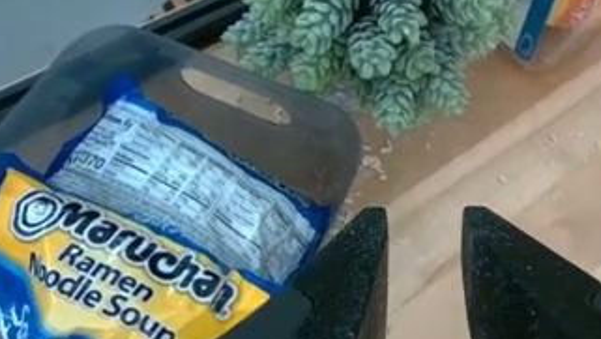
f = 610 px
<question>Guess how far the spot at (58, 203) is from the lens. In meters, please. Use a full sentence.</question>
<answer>The z-distance from the camera to the spot at (58, 203) is 0.26 m.</answer>
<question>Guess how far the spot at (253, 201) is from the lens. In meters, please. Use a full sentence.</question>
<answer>The z-distance from the camera to the spot at (253, 201) is 0.30 m.</answer>
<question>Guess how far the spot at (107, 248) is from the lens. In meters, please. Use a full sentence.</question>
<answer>The z-distance from the camera to the spot at (107, 248) is 0.25 m.</answer>
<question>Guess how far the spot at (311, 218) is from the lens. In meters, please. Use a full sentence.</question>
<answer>The z-distance from the camera to the spot at (311, 218) is 0.31 m.</answer>
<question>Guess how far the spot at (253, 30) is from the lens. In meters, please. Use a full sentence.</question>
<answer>The z-distance from the camera to the spot at (253, 30) is 0.31 m.</answer>
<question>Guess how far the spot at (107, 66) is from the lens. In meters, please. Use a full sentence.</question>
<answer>The z-distance from the camera to the spot at (107, 66) is 0.29 m.</answer>
